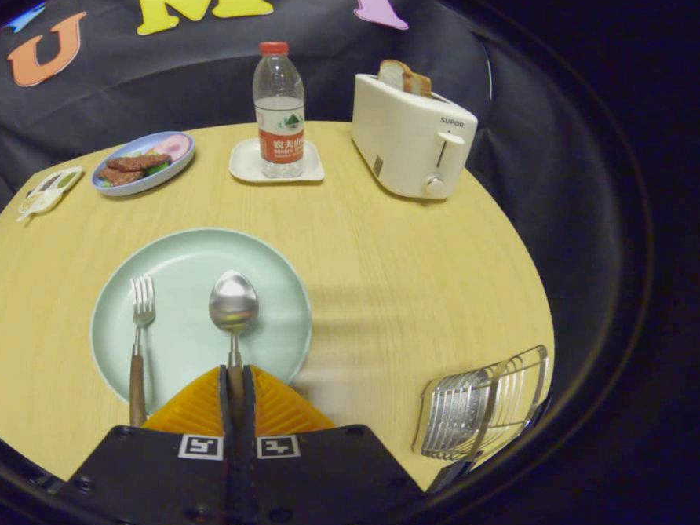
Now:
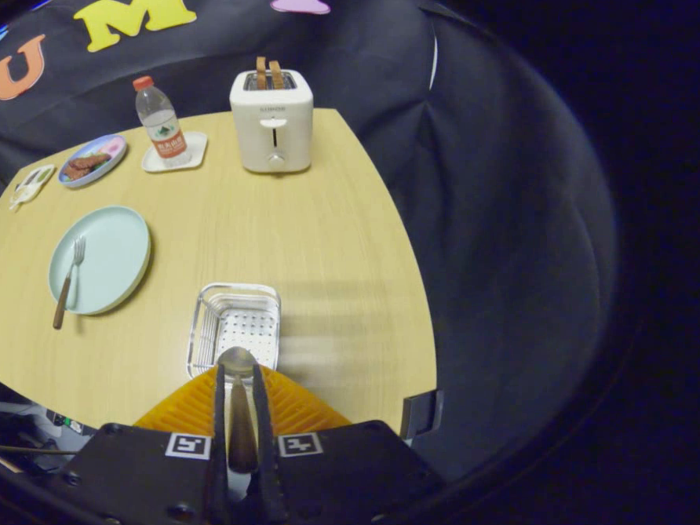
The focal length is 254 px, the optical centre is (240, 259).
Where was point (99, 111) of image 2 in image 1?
[144, 106]
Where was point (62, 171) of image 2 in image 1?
[96, 174]
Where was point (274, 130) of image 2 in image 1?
[444, 147]
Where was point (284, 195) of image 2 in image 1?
[441, 230]
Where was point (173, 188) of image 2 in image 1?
[296, 208]
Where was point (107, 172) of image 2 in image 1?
[170, 178]
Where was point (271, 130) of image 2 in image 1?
[441, 147]
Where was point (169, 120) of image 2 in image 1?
[298, 108]
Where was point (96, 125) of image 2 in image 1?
[136, 124]
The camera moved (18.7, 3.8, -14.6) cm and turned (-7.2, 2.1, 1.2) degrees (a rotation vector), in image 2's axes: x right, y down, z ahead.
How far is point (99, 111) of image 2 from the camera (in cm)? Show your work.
Same point in image 1: (144, 106)
Lens distortion: too large to triangulate
Estimated depth ≈ 61.0 cm
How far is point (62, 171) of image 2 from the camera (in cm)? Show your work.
Same point in image 1: (96, 174)
Lens distortion: too large to triangulate
Estimated depth ≈ 52.8 cm
